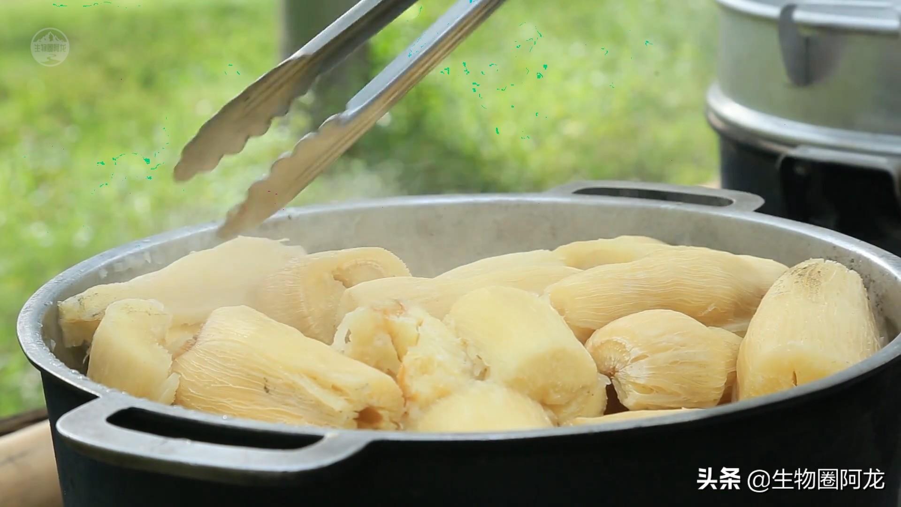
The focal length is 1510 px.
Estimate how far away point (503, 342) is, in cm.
67.0
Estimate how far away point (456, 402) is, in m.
0.644
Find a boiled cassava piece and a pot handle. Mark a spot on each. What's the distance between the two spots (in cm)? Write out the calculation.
Boiled cassava piece: pixel (182, 285), depth: about 77.7 cm
Pot handle: pixel (194, 452), depth: about 57.3 cm
Gap across the image: about 7.1 cm
Depth gap = 77.7 - 57.3 = 20.4 cm
Straight-line distance = sqrt(gap across the image^2 + depth gap^2) = sqrt(7.1^2 + 20.4^2) = 21.6 cm
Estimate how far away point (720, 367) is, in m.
0.690
